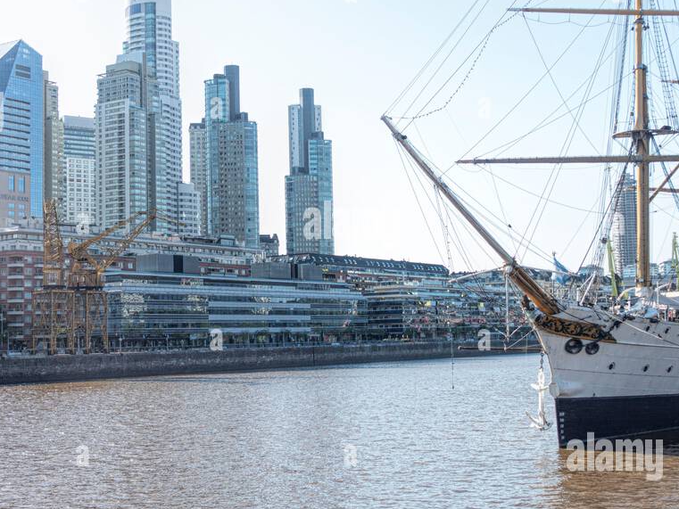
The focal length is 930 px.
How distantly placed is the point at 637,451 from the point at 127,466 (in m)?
17.9

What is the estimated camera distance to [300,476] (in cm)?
2946

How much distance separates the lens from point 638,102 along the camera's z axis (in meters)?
42.1

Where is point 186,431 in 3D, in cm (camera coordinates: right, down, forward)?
(-711, 824, 4340)

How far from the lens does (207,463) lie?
106ft

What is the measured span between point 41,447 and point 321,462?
12596 millimetres

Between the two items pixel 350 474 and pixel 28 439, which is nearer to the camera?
pixel 350 474

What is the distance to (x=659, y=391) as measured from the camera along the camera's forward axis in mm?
36488

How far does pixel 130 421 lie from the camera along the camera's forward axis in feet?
160

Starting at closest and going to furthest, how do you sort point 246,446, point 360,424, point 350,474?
1. point 350,474
2. point 246,446
3. point 360,424

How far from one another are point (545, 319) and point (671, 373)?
7.07m

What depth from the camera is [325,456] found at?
33.9 m

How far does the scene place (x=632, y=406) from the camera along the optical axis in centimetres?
3516

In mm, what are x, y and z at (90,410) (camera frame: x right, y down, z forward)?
(-14828, 9316, 55582)

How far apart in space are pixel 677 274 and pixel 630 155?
9.79 metres

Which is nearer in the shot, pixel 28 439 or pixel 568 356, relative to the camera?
pixel 568 356

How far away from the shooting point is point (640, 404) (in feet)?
116

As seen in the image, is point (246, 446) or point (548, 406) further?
point (548, 406)

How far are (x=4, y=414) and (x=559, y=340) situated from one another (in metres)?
34.6

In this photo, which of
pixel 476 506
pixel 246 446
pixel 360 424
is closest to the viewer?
pixel 476 506

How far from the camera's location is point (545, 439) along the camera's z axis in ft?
124

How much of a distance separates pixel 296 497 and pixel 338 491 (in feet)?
4.57

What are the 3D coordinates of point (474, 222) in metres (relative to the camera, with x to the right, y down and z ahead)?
(4.76, -1.13, 32.83)
